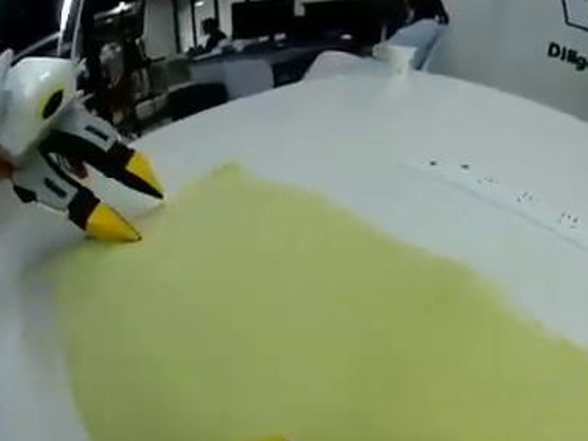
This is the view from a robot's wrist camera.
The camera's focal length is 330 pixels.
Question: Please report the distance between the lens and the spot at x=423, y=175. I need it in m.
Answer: 0.297 m

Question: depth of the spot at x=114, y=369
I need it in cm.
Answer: 15.7 cm

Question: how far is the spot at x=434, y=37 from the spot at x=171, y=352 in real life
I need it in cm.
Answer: 198.0 cm

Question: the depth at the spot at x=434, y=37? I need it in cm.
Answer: 157.8 cm

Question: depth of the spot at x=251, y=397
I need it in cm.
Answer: 13.5 cm

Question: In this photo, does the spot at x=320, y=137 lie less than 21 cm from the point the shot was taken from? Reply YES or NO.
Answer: NO

